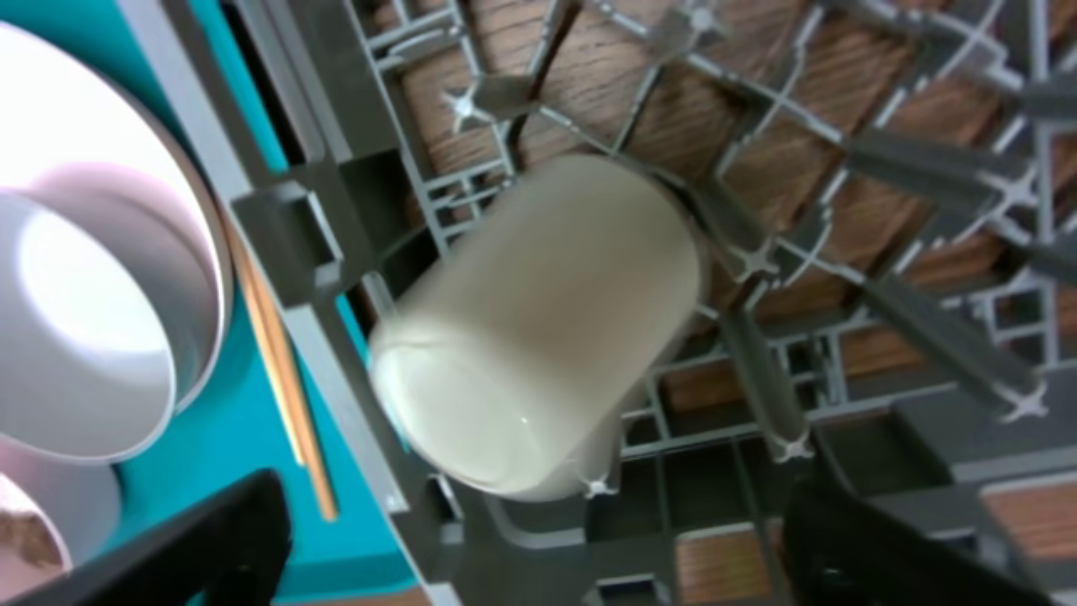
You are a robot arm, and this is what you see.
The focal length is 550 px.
**how wide would u say the white cup at [522, 342] is
(in inches) Answer in JSON.**
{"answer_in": 2.3}

**How big is the white cup at [522, 342] along its longest side (inches)? Answer in JSON.**
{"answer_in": 3.9}

